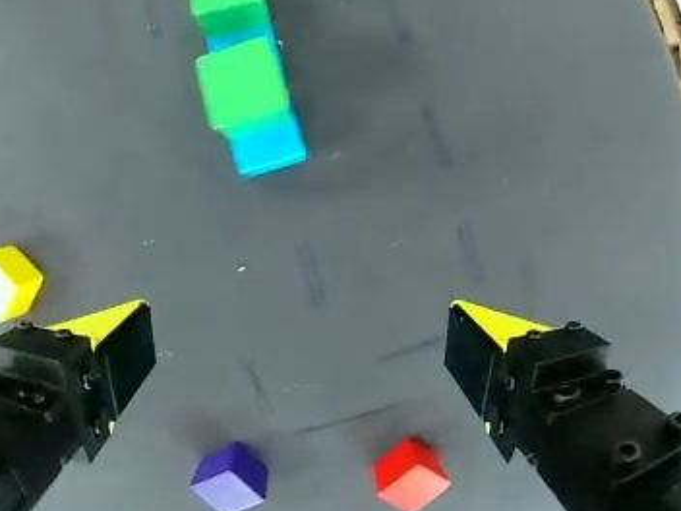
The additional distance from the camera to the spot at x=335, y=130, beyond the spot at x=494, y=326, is 10.5 cm.
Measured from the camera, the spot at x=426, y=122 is 20.1 cm away.
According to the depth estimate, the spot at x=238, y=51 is 13.4 cm from the camera.
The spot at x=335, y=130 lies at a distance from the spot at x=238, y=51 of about 7.4 cm.
